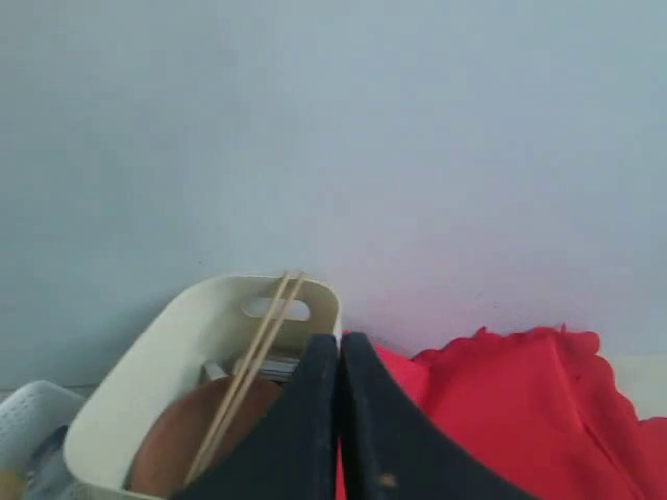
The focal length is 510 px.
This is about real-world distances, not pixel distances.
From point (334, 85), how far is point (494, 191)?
18.0 centimetres

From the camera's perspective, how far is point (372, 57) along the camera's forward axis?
0.43 metres

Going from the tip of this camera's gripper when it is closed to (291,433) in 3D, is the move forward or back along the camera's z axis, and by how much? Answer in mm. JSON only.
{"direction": "back", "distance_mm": 43}

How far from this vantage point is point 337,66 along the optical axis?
440 mm

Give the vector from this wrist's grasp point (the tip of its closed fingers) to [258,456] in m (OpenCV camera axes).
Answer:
(-0.012, -0.002, -0.049)

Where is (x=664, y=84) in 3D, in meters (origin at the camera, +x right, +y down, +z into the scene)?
(0.269, -0.117, 0.419)

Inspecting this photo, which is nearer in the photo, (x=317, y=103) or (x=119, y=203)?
(x=317, y=103)

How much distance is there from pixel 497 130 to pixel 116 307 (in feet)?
1.49

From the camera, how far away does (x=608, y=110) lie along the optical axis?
43.6 centimetres

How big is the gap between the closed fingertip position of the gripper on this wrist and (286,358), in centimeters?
49.4

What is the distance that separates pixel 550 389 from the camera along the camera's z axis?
52.8 cm

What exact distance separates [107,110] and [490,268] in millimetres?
402

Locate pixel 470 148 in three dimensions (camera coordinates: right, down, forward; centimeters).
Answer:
(12.6, -7.4, 46.7)

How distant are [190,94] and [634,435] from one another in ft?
1.70

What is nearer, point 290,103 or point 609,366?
point 290,103

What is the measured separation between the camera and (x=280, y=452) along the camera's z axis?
0.236ft

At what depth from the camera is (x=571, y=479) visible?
460 millimetres

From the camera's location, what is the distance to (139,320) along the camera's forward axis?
60.2cm

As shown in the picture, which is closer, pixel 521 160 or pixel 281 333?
pixel 521 160

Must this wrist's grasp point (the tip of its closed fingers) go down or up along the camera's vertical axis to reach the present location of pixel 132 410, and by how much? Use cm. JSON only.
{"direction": "down", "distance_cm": 13.5}

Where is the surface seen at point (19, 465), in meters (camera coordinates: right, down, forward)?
(-0.304, 0.230, 0.504)

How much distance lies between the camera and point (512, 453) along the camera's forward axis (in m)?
0.49

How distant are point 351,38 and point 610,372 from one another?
435 millimetres

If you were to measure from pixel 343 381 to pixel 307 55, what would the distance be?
384 mm

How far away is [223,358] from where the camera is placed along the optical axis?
614 millimetres
